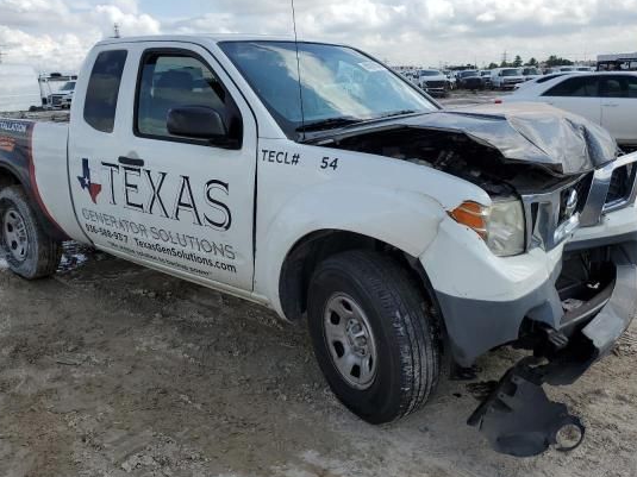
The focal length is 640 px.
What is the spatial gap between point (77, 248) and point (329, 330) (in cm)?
432

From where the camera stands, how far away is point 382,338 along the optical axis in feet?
9.55

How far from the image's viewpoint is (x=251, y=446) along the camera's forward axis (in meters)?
3.09

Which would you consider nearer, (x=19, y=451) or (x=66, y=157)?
(x=19, y=451)

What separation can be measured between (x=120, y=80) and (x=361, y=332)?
246 cm

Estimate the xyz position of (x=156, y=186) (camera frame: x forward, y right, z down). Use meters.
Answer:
(3.95, -1.00, -0.32)

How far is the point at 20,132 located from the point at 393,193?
3.62m

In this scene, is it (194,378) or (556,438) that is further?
(194,378)

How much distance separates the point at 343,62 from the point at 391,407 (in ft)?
7.72

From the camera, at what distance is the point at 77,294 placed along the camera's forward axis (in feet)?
17.2

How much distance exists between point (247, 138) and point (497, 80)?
3930 centimetres

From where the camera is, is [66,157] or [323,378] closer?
[323,378]

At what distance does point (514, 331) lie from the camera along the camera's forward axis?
107 inches

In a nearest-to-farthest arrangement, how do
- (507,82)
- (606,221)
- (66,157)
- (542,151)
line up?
(542,151), (606,221), (66,157), (507,82)

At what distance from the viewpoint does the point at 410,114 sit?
3993mm

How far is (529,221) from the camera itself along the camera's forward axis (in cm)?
284

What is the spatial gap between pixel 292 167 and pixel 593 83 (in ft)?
33.7

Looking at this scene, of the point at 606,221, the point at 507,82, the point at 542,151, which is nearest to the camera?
the point at 542,151

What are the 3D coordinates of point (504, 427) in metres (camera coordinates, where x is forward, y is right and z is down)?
(2.78, 0.79, 0.81)

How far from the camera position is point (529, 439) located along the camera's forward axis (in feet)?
8.97

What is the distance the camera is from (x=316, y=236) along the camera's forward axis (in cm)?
322

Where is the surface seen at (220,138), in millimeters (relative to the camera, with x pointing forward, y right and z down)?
(3500, -536, -549)

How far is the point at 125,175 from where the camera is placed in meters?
4.16
